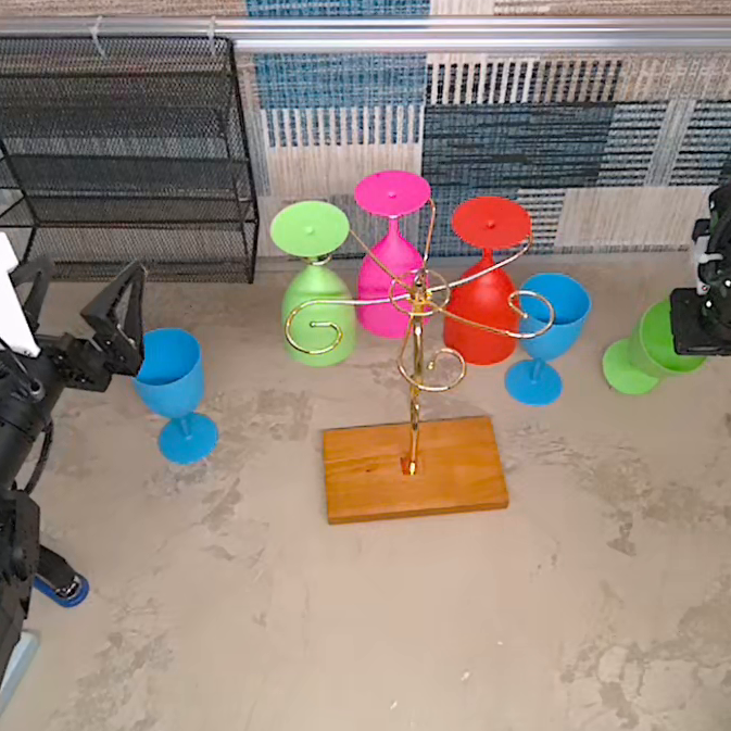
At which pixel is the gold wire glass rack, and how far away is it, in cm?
(423, 372), 79.4 cm
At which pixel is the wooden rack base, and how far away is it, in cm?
(398, 468), 98.9 cm
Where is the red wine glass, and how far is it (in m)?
(481, 311), 0.840 m
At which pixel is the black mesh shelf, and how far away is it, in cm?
(79, 149), 110.5 cm
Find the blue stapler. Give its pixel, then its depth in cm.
(57, 578), 87.5 cm
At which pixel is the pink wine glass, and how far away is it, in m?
(393, 286), 0.768 m
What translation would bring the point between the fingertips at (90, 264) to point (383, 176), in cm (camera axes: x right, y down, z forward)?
24.6, -10.4, 15.6
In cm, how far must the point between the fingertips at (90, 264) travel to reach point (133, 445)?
41.0
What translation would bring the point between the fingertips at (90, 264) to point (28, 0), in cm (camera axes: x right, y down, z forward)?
-15.6, -32.5, 25.7
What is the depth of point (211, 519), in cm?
97.2
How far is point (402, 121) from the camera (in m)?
1.089
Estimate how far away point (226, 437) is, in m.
1.047
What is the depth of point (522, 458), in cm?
101.9
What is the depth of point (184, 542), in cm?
95.8
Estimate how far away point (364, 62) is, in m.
1.016
